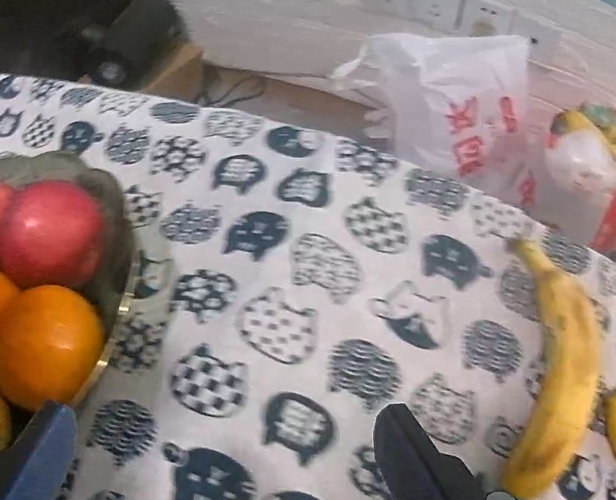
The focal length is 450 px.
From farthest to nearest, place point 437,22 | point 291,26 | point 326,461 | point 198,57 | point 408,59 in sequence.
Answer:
1. point 198,57
2. point 291,26
3. point 437,22
4. point 408,59
5. point 326,461

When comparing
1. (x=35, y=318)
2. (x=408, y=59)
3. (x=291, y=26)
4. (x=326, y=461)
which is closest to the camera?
(x=35, y=318)

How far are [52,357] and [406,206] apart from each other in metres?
0.226

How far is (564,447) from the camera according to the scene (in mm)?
197

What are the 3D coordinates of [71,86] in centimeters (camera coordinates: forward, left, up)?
(36.5, 21.6, 16.2)

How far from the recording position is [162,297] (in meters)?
0.252

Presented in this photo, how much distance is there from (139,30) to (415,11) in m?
0.512

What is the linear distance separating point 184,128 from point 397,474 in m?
0.293

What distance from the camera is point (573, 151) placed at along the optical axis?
53.2cm

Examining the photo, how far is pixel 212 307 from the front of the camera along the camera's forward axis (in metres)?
0.238

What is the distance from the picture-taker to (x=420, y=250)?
0.277 m

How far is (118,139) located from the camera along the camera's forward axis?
1.067ft

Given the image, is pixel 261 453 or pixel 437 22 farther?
pixel 437 22

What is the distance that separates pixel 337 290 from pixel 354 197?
0.068 m

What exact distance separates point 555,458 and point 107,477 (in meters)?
0.231

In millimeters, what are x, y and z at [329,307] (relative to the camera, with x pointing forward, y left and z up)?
(247, -12, -32)

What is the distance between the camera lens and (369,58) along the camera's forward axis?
0.648m

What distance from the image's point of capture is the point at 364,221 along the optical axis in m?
0.280

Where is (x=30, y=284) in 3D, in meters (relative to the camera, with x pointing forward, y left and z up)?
(0.223, 0.159, -0.018)

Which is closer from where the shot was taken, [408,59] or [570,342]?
[570,342]

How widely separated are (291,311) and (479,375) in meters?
0.118

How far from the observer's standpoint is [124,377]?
22.2 centimetres

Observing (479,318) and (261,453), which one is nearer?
(261,453)
